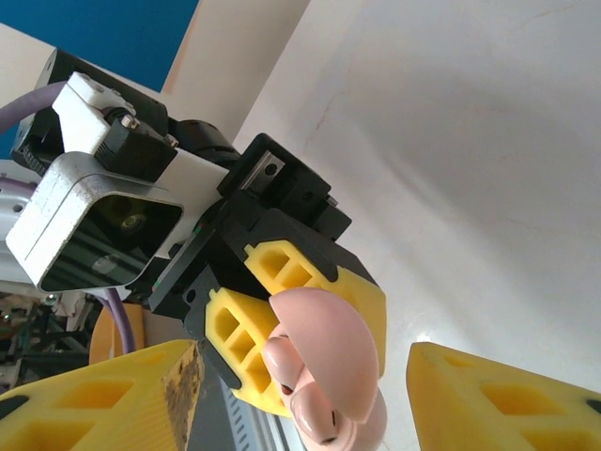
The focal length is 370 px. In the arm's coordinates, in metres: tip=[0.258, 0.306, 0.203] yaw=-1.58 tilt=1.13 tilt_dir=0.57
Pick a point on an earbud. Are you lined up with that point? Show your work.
Earbud: pixel (285, 365)
Spot straight below the gripper: (315, 358)
Gap right in the picture ≈ -0.020 m
Gap up in the picture ≈ -0.001 m
Picture right, in the arm's axes = (cos(yaw), sin(yaw)) = (cos(-1.58), sin(-1.58)) = (-0.009, -1.000)
Picture up, in the arm's axes = (-sin(yaw), cos(yaw)) = (1.000, -0.009)
Move = gap right × picture right + gap up × picture up = -0.020 × (-0.009, -1.000) + (-0.001) × (1.000, -0.009) = (-0.001, 0.020) m
New position = tip + move = (0.258, 0.306) + (-0.001, 0.020) = (0.257, 0.326) m
Distance to move = √((-0.001)² + 0.020²) = 0.02002 m
Lined up (within 0.02 m)? 0.02002 ≥ 0.02, so no
